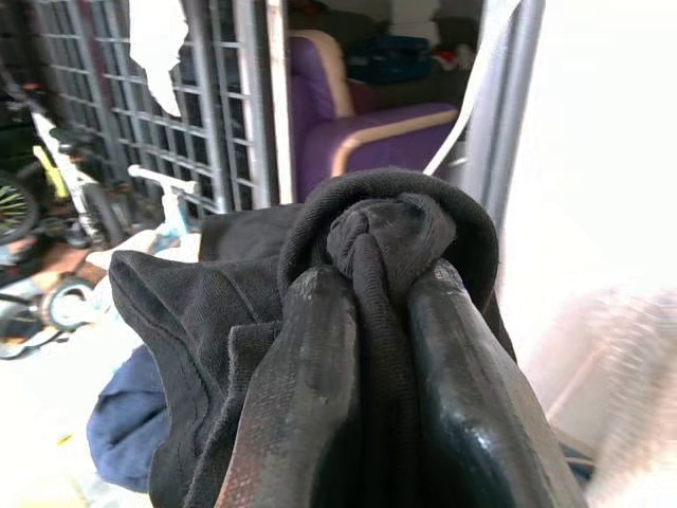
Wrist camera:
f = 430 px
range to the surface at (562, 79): 709 millimeters
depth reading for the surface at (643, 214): 688 millimeters
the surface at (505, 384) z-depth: 59 millimeters
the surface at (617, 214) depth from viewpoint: 717 millimeters
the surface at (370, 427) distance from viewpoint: 66 millimeters
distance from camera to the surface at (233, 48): 1167 millimeters
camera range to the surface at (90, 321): 1322 millimeters
